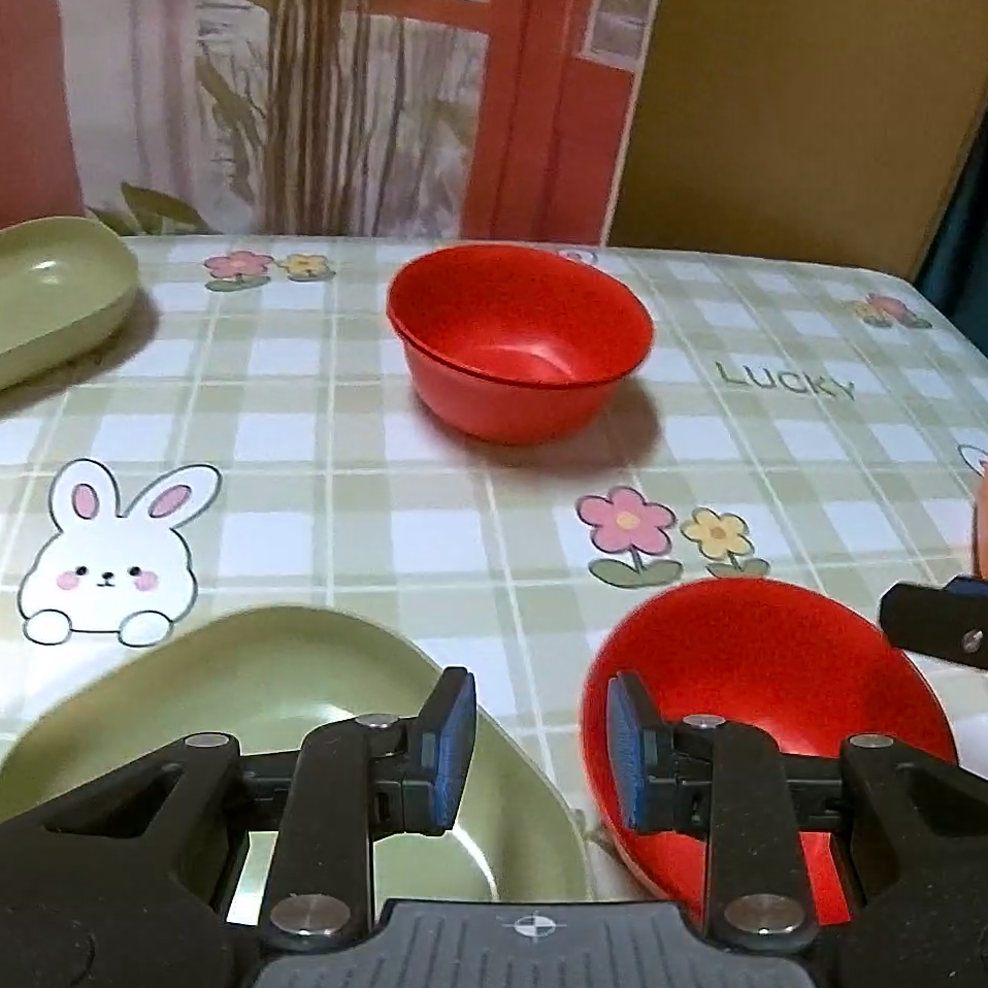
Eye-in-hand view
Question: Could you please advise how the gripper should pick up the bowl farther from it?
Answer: Grip its rim gently with one finger inside and one outside, then lift it level.

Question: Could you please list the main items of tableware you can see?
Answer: Red bowls and green dishes

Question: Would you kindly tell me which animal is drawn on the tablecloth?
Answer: A white rabbit

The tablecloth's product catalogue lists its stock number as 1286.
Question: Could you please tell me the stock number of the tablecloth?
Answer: 1286

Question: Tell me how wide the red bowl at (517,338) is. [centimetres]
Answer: 10.2

